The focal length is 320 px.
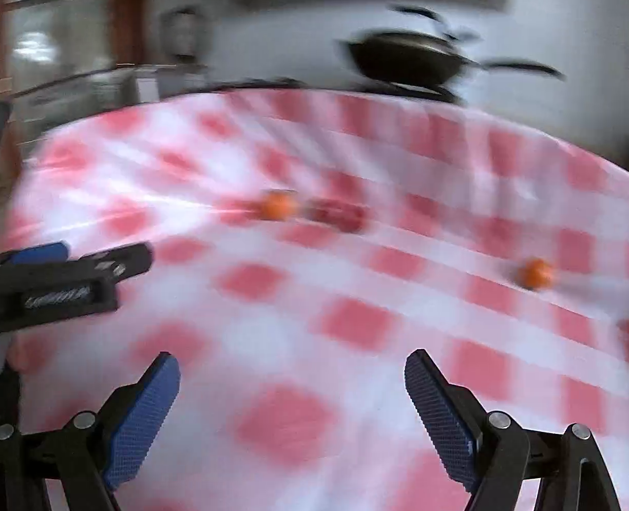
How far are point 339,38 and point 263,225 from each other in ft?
2.70

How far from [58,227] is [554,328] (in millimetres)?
563

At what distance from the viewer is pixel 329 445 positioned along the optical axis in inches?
6.68

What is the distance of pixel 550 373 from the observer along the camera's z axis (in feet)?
0.68

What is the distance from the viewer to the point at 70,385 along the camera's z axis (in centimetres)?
18.3

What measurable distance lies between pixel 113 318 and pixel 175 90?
1.02m

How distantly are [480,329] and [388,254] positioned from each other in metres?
0.14

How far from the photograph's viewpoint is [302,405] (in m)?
0.20

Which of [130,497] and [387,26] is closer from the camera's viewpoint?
[130,497]

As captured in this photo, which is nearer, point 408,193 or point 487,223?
point 487,223

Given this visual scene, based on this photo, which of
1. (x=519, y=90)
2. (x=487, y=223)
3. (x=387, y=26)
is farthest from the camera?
(x=387, y=26)

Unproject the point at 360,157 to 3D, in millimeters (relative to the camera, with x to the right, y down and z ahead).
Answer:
(63, -134, 417)

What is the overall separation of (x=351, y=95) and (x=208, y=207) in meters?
0.24

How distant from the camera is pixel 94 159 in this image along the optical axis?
0.30 metres

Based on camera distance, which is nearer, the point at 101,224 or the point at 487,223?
the point at 101,224

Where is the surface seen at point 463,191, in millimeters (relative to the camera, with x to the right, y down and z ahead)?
(186, -81, 360)

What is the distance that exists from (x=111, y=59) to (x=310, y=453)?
188.7 cm

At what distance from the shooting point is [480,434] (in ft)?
0.21

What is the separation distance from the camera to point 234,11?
924mm

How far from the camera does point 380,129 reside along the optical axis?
0.39 metres

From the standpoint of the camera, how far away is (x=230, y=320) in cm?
26.3

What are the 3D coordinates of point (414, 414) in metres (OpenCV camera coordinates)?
(0.069, 0.106, 0.188)

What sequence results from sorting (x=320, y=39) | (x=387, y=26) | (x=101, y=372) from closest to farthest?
(x=101, y=372) < (x=387, y=26) < (x=320, y=39)
